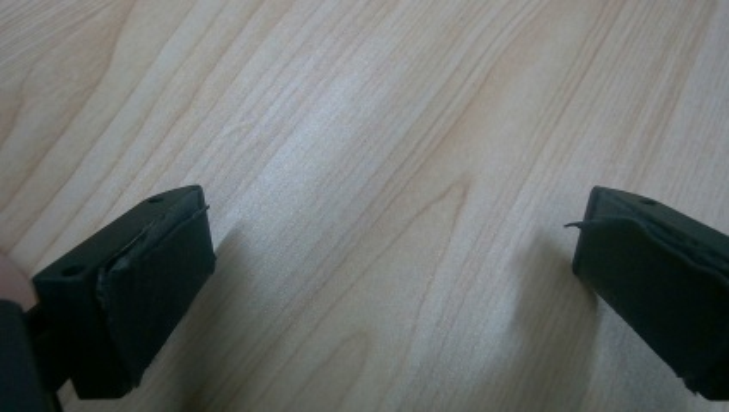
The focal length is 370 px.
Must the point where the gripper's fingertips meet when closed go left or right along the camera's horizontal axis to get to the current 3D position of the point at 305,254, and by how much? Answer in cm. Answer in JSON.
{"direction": "left", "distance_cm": 2.6}

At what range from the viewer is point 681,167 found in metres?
0.110

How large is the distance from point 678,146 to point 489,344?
3.36 inches

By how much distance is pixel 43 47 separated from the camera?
0.404 ft

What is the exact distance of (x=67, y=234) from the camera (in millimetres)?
101

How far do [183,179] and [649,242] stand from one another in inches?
4.41

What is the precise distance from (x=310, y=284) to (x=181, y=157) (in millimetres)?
54

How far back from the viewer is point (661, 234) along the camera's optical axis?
6.6 centimetres

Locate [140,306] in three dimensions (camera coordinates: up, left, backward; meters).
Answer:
(-0.017, 0.038, -0.062)

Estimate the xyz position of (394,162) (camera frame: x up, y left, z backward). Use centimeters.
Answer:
(1.3, -0.9, -10.9)

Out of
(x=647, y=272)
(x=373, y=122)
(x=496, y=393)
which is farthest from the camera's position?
(x=373, y=122)

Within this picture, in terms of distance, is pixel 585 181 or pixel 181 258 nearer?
pixel 181 258

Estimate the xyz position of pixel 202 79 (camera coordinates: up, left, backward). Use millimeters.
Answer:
(41, 52, -119)

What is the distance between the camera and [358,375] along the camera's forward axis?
0.090m

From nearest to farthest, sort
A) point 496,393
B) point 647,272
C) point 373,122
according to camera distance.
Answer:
point 647,272
point 496,393
point 373,122

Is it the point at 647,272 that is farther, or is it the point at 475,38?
the point at 475,38

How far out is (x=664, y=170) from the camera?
0.109 m

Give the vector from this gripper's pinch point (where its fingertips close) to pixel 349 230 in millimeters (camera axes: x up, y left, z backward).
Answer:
(-5, 14, 10)

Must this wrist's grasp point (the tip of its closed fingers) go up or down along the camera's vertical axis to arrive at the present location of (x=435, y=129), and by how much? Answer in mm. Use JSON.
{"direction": "up", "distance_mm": 25}

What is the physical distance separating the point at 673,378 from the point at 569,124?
73mm

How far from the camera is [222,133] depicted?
0.368ft

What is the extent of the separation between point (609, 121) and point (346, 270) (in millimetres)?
93

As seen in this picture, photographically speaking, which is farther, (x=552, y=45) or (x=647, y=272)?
(x=552, y=45)

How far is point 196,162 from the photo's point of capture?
108mm

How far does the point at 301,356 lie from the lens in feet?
0.298

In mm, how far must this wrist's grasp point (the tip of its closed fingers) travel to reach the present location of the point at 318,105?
41

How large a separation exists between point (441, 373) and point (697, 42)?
0.140 metres
